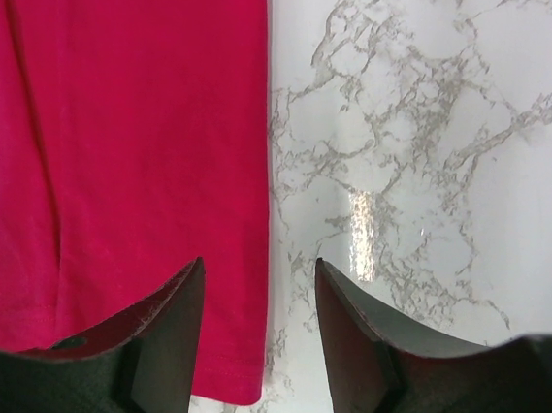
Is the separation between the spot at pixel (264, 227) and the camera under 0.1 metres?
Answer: no
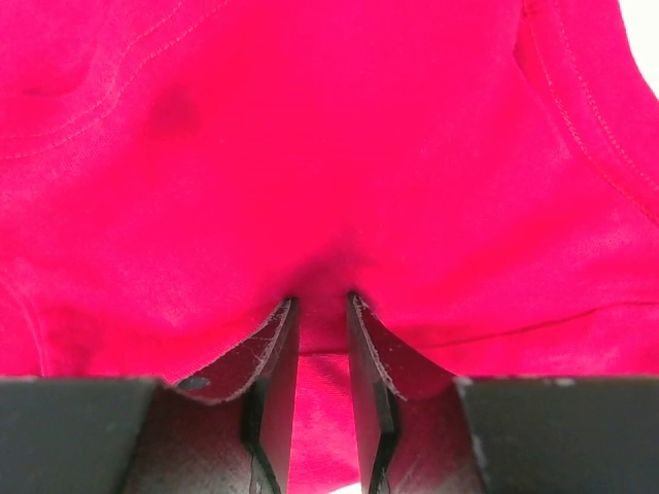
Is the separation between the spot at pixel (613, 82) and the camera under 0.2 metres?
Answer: yes
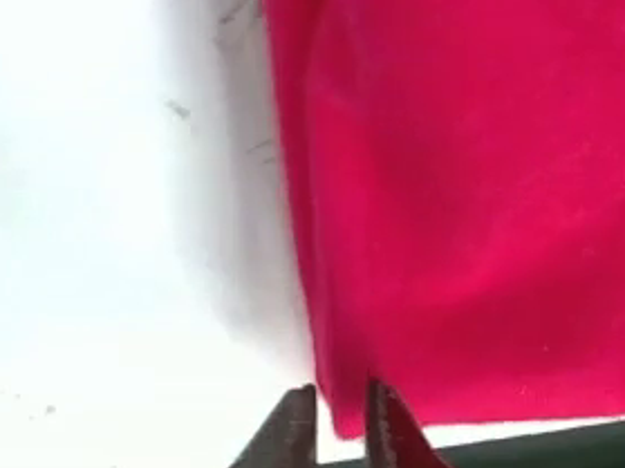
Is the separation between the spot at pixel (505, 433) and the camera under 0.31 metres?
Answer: yes
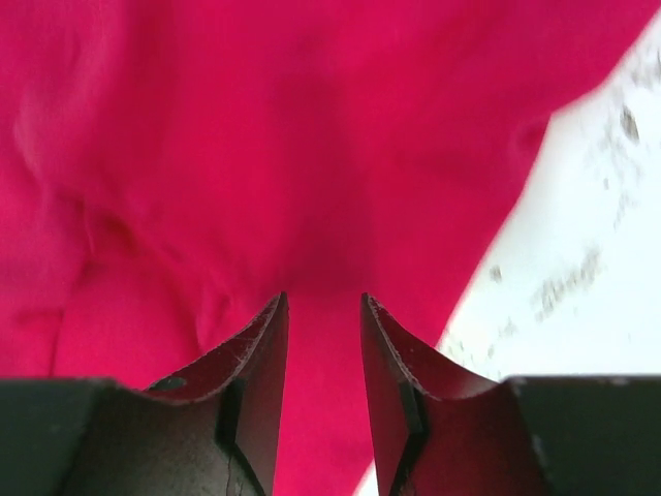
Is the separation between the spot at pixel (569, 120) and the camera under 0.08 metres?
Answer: no
